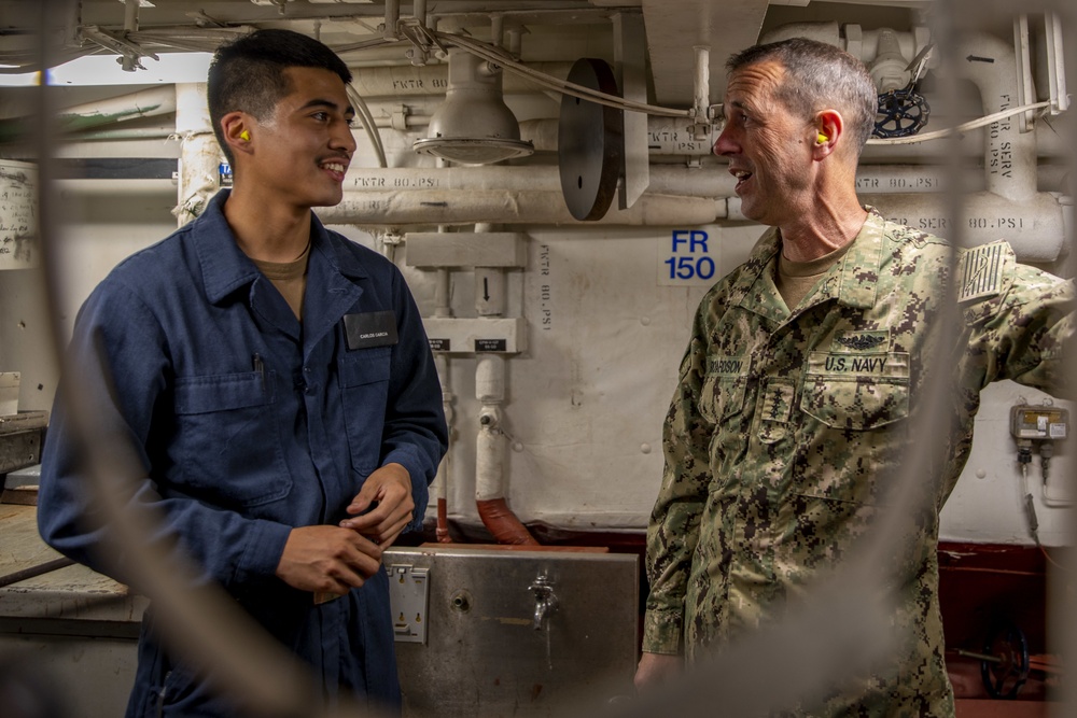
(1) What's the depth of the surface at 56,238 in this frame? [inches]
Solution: 35.1
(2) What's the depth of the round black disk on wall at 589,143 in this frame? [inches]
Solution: 84.1
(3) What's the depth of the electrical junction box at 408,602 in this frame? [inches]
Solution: 91.6
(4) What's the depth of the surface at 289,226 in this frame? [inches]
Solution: 64.4
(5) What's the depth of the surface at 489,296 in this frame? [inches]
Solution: 104.6
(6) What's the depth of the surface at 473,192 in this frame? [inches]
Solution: 99.7
